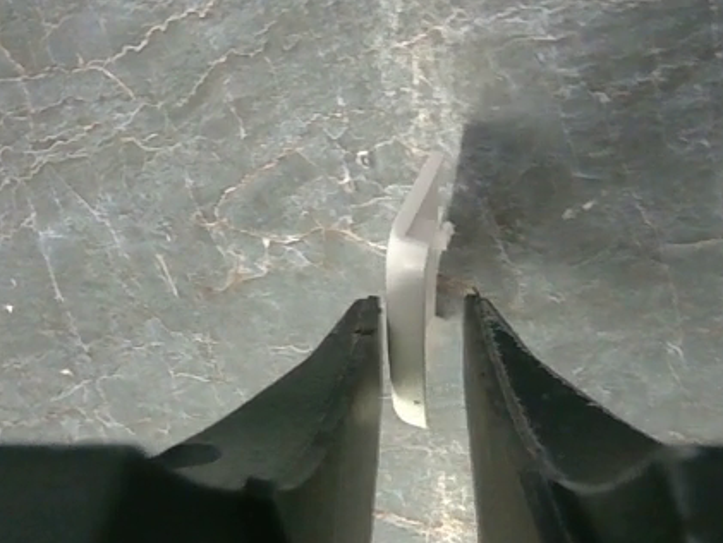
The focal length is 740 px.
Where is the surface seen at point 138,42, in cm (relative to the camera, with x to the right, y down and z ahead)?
(-5.3, -5.5, 17.9)

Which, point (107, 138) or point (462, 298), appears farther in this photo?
point (107, 138)

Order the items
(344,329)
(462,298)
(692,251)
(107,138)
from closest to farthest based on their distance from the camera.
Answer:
(344,329) → (692,251) → (462,298) → (107,138)

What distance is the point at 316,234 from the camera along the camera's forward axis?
0.599 feet

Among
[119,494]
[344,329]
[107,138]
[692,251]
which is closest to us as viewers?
[119,494]

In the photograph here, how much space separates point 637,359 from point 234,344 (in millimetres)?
107

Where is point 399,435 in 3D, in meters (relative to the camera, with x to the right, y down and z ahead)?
(0.011, 0.043, 0.200)

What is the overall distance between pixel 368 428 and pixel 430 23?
0.081 m

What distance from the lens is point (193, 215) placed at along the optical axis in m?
0.195

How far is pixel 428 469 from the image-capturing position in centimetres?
20.2

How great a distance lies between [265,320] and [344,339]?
8.5cm

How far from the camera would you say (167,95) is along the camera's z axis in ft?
0.598

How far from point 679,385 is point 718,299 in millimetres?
23

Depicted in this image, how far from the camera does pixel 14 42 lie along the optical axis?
0.636 ft

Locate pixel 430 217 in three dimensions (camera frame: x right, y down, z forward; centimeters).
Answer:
(1.3, -1.0, 13.6)

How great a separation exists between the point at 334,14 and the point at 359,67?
0.012 metres

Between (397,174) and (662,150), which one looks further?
(397,174)

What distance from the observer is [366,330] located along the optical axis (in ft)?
0.418

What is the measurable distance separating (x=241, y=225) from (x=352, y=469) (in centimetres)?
9.0

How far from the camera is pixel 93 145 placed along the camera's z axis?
0.198 meters

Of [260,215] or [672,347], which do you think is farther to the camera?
[260,215]

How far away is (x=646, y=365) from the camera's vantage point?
0.534 feet

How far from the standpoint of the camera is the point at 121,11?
177 mm
